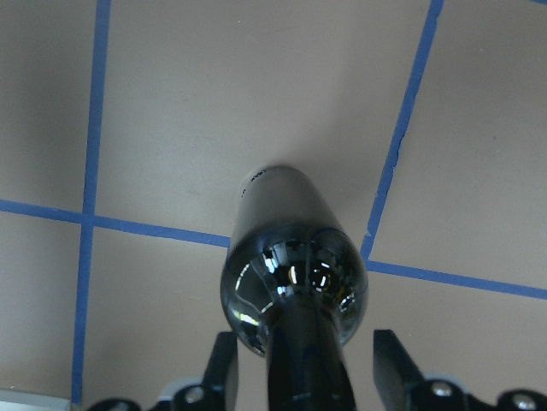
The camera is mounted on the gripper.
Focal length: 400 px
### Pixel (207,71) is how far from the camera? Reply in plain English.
In this image, the depth of pixel (207,71) is roughly 30.5 centimeters.

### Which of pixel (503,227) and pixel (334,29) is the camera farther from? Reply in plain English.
Depth comparison of pixel (503,227) and pixel (334,29): the farther is pixel (503,227).

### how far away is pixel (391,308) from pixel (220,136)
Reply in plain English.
The actual distance between pixel (220,136) and pixel (391,308) is close to 22.3 centimeters.

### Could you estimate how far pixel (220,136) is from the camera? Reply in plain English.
The scene depth at pixel (220,136) is 31.9 centimeters.

